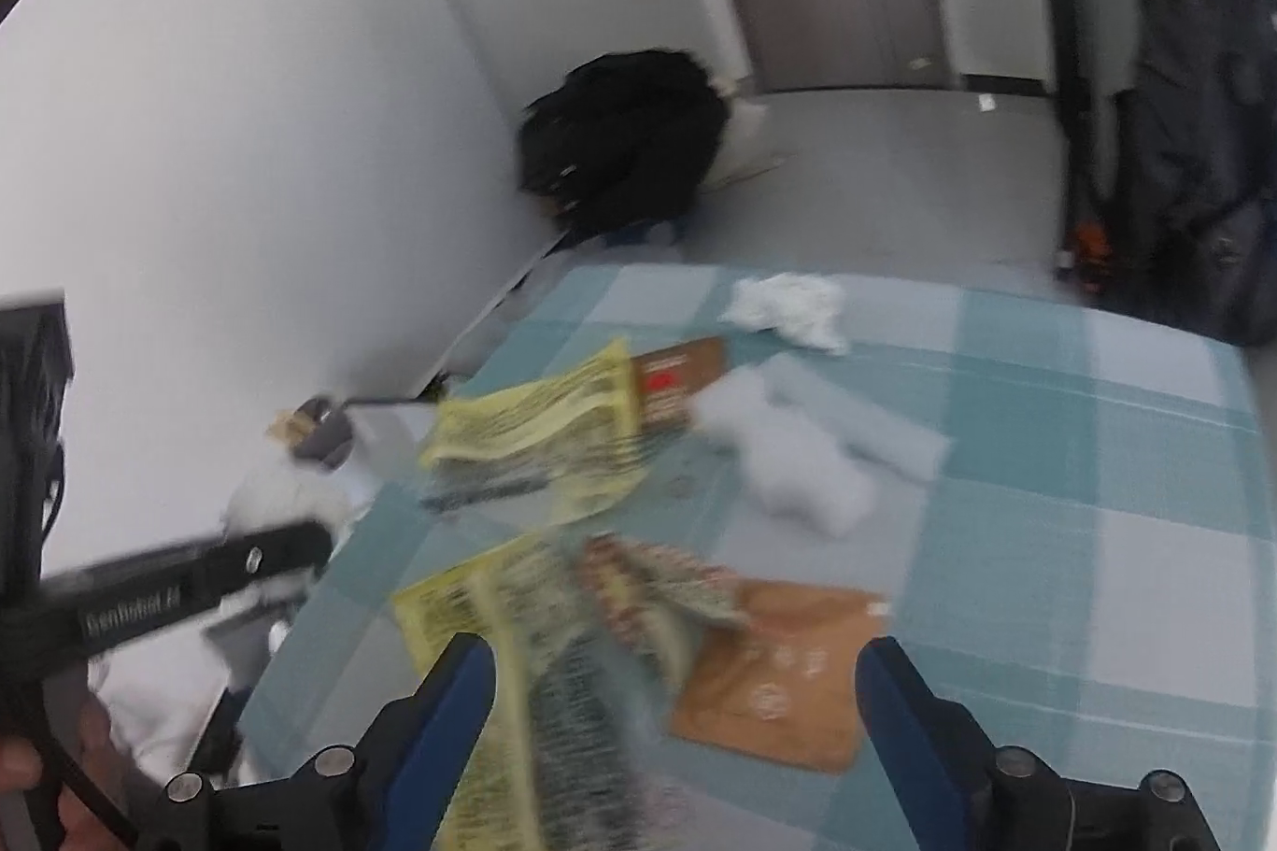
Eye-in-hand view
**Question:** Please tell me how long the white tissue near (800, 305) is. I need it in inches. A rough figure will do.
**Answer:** 2 in

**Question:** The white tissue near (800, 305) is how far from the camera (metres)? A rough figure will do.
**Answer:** 0.26 m

